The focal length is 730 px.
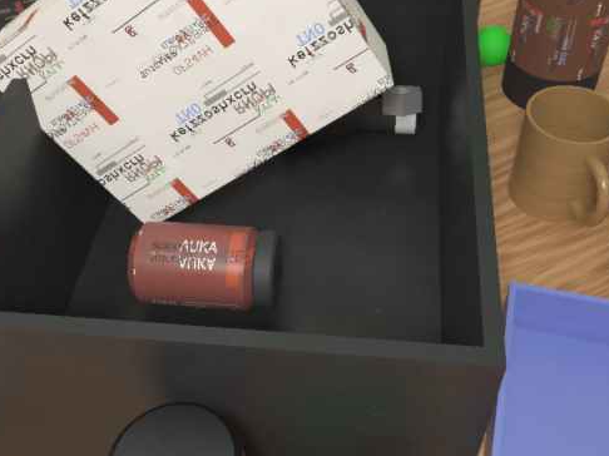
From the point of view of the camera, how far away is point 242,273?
0.504 meters

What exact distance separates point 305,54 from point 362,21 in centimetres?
5.1

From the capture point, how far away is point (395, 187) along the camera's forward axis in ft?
2.069

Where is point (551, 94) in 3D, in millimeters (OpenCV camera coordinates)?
(200, -108, 589)

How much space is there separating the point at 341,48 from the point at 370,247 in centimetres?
18.2

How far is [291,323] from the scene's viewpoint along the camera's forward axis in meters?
0.537

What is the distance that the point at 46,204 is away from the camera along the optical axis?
1.679ft

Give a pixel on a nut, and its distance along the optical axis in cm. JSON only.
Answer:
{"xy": [401, 100], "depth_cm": 59.8}

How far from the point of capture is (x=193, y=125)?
1.628ft

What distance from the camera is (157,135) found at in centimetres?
50.1

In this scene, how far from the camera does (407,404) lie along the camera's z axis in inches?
13.73

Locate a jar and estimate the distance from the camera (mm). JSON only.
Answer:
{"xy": [206, 266], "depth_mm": 506}

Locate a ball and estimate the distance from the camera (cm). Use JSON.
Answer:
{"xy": [494, 45], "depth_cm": 72.0}

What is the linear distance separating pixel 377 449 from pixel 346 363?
84 millimetres

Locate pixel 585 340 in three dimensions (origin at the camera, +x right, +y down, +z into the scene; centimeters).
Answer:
(20.0, 8.0, 51.8)

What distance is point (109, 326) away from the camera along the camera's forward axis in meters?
0.337

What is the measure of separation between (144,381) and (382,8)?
1.328ft
